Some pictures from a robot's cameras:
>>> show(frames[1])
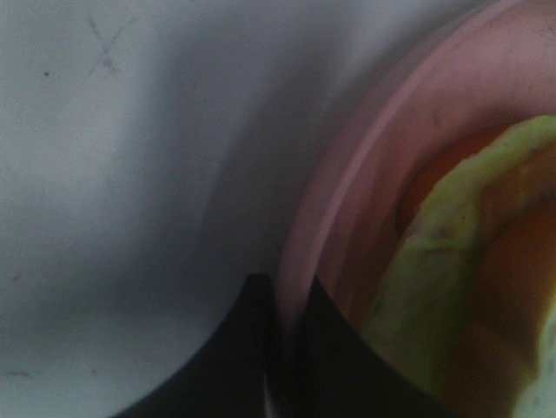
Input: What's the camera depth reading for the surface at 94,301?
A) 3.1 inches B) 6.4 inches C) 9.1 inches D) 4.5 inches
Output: D) 4.5 inches
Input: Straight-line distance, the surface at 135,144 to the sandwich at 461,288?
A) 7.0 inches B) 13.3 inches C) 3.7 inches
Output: C) 3.7 inches
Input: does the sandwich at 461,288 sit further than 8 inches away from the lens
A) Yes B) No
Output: B) No
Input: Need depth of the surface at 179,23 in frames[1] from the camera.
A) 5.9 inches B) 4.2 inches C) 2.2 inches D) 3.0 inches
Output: B) 4.2 inches
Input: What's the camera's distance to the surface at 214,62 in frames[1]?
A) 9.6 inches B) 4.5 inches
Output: B) 4.5 inches
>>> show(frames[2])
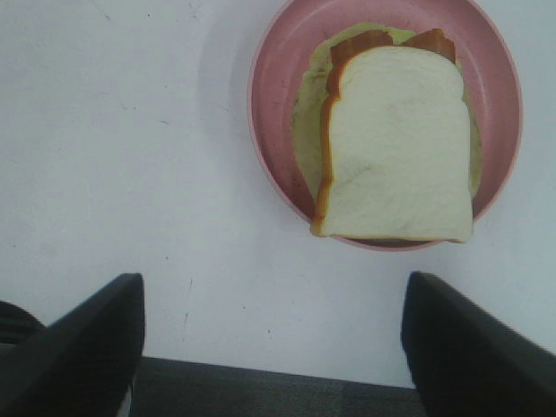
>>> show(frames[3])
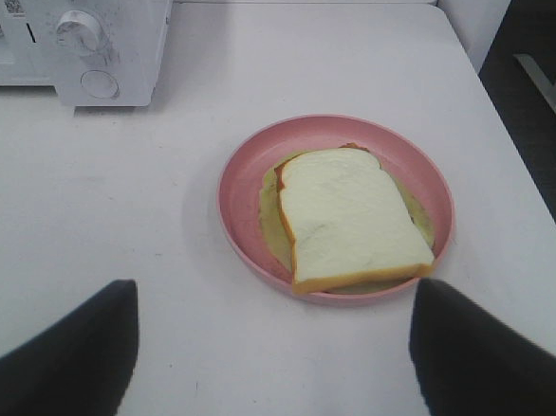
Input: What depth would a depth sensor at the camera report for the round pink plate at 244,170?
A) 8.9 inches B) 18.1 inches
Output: B) 18.1 inches
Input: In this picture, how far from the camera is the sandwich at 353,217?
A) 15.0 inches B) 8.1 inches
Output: A) 15.0 inches
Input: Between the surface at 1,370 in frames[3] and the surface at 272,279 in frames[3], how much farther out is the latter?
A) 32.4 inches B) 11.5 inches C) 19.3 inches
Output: B) 11.5 inches
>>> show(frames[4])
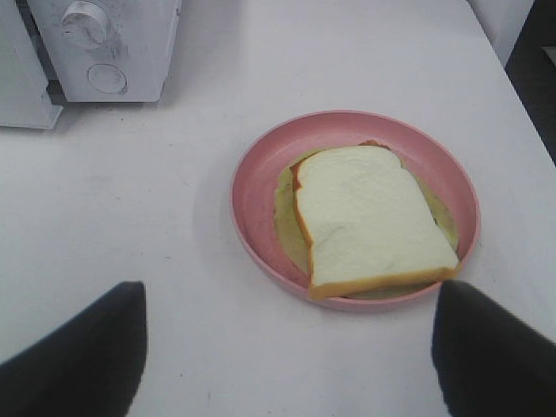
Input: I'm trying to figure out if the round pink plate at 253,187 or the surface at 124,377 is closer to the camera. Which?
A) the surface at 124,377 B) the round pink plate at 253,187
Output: A) the surface at 124,377
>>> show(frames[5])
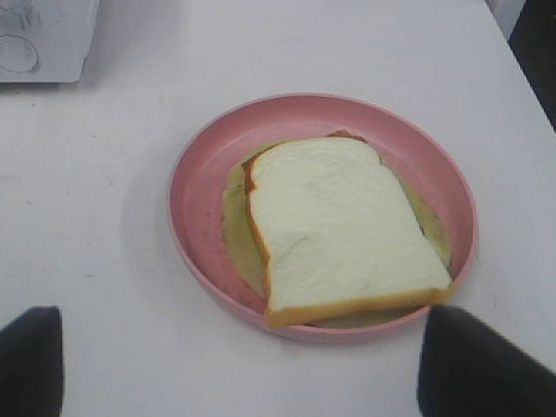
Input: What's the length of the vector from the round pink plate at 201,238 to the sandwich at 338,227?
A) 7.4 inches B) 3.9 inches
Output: B) 3.9 inches
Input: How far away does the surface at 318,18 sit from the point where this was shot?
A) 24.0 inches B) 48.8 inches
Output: A) 24.0 inches
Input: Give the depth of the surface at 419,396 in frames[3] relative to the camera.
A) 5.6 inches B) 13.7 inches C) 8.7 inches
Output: B) 13.7 inches
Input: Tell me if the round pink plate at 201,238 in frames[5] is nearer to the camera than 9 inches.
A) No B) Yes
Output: A) No
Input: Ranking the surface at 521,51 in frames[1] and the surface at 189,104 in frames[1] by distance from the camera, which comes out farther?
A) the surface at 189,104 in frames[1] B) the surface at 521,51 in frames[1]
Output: B) the surface at 521,51 in frames[1]
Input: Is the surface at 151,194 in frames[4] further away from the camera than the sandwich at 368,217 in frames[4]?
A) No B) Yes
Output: B) Yes
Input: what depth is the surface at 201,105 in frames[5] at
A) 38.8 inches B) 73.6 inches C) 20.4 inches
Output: C) 20.4 inches
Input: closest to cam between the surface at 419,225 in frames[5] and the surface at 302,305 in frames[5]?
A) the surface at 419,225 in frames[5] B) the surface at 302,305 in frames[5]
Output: B) the surface at 302,305 in frames[5]
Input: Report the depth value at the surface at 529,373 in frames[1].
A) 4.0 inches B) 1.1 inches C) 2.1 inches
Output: A) 4.0 inches
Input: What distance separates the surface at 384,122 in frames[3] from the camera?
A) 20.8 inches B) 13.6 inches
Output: A) 20.8 inches
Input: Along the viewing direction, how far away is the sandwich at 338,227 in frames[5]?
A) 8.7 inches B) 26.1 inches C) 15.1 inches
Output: C) 15.1 inches
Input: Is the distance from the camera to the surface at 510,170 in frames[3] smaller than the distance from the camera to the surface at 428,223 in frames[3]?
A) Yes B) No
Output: B) No
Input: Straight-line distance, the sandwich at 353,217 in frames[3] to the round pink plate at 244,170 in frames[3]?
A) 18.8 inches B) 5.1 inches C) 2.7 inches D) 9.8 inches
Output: B) 5.1 inches
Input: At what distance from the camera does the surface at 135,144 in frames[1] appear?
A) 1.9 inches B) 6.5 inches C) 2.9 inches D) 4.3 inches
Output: D) 4.3 inches
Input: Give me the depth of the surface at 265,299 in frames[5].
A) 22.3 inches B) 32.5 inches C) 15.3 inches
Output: C) 15.3 inches
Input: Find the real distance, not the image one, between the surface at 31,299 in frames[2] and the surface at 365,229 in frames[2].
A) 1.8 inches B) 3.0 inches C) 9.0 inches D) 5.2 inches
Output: C) 9.0 inches
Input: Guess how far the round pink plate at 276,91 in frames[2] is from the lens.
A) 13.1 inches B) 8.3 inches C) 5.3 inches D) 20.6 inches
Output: A) 13.1 inches
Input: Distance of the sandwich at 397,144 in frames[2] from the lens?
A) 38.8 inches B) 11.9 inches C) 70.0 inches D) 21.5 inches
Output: B) 11.9 inches
